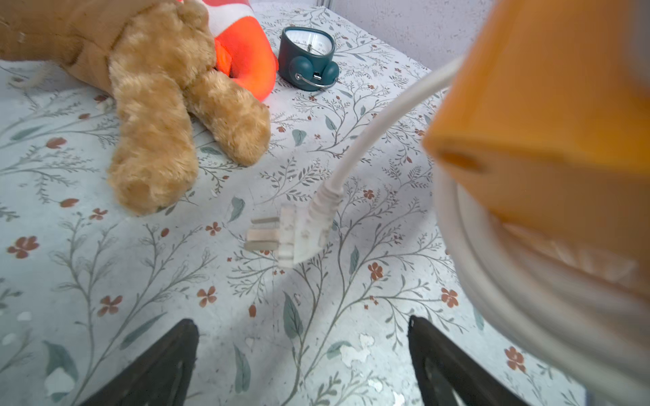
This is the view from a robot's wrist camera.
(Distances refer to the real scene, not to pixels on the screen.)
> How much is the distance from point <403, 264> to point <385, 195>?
~7.9 cm
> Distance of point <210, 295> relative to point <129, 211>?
~9.8 cm
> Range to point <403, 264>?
~22.0 cm
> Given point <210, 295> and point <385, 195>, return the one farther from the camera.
Point <385, 195>
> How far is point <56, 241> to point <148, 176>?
~8.5 cm
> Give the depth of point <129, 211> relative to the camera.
~19.2 cm
